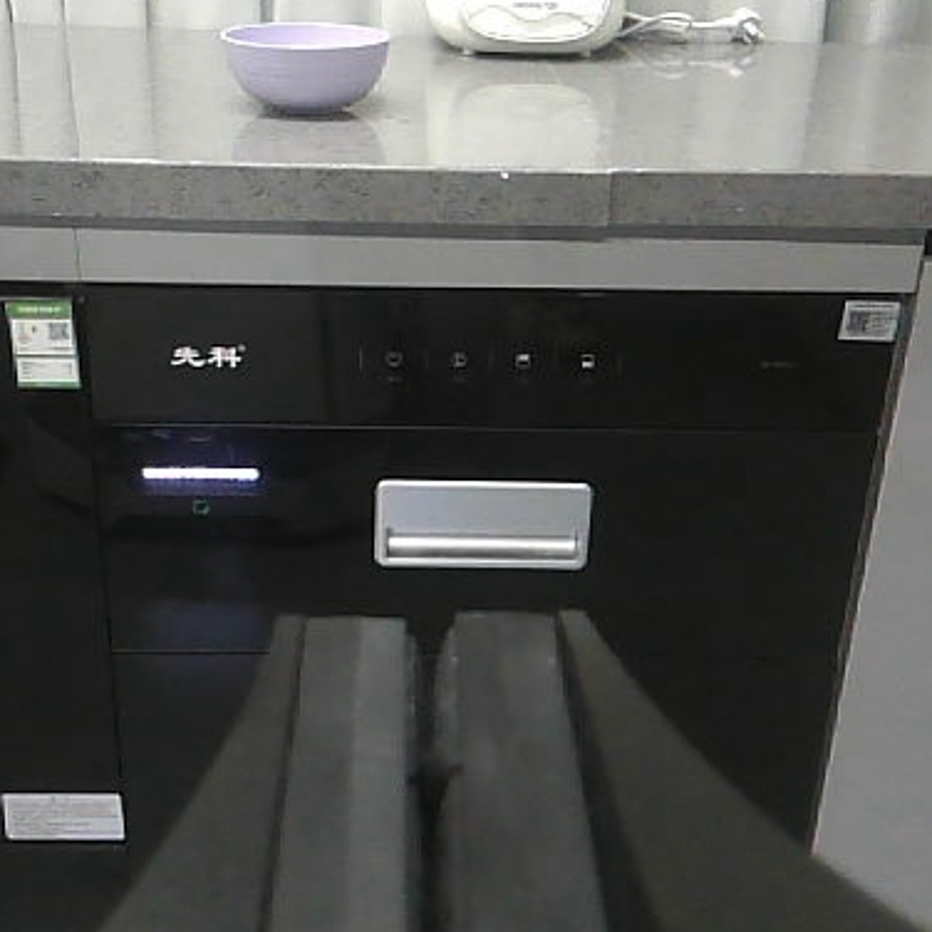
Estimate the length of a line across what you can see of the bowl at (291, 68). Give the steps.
True span ≈ 11.7 cm
Opposite edges: (231, 68), (382, 68)
Span in the image = 382 − 231 = 151 px
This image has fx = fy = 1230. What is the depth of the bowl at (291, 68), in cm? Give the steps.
Distance = focal length × true span / span in the image = 1230 × 11.7 / 151 = 95.3 cm
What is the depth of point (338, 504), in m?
0.939
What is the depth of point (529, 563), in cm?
96.2
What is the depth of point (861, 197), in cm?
83.9
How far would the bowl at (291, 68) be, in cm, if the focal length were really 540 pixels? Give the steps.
Distance = focal length × true span / span in the image = 540 × 11.7 / 151 = 41.8 cm
